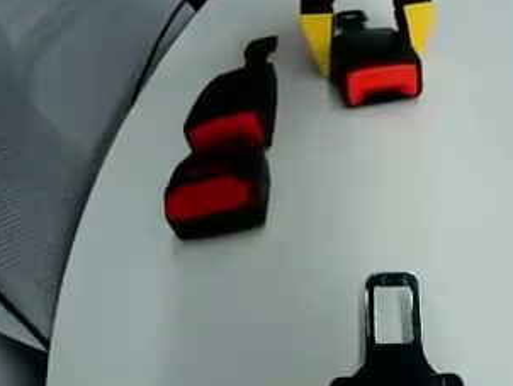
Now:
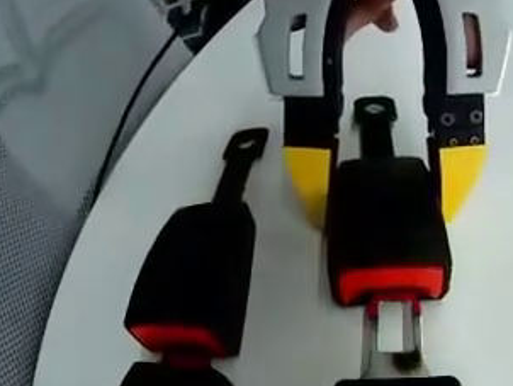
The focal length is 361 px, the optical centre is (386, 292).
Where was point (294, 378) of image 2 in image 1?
[308, 158]
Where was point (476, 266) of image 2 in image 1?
[436, 91]
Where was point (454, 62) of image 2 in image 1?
out of view
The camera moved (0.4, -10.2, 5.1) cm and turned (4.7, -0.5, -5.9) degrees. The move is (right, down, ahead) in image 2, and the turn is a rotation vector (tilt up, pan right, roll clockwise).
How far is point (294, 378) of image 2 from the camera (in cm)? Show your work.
Same point in image 1: (308, 158)
Lens distortion: too large to triangulate
Depth ≈ 15.0 cm
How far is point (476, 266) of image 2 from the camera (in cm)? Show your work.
Same point in image 1: (436, 91)
Lens distortion: too large to triangulate
Depth ≈ 17.8 cm
